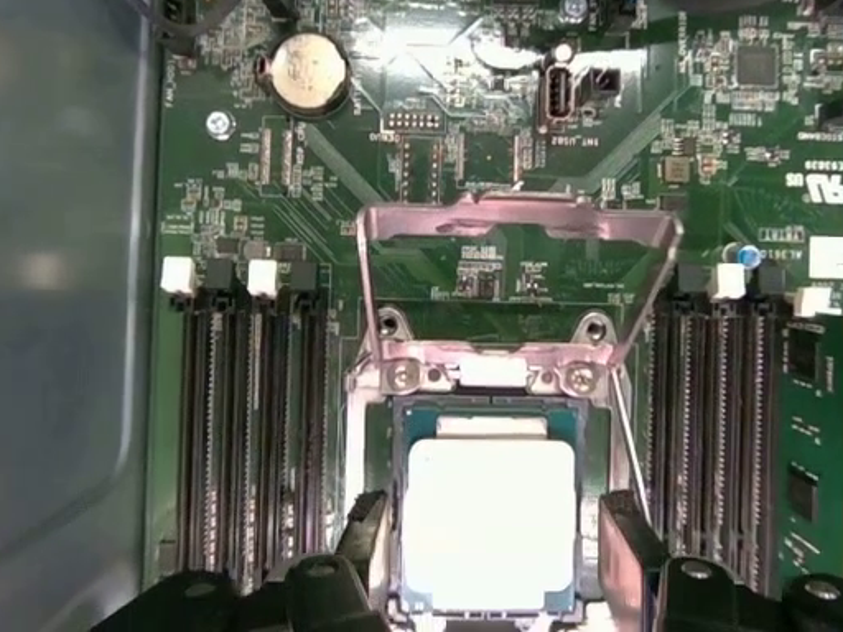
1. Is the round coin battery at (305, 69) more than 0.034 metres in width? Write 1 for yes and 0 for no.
0
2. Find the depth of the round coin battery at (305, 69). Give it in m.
The depth is 0.171 metres.
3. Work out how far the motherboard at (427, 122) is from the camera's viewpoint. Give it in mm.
Approximately 178 millimetres.
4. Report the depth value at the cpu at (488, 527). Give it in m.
0.166 metres from the camera.
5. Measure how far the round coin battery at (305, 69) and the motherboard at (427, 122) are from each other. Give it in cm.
I'd say 3.5 centimetres.
